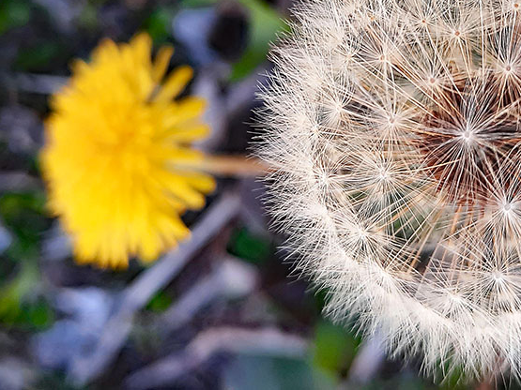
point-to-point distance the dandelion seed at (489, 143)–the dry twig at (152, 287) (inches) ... 3.0
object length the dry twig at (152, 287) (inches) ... 1.7
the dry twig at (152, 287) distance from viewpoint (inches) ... 5.3
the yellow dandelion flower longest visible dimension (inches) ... 1.2
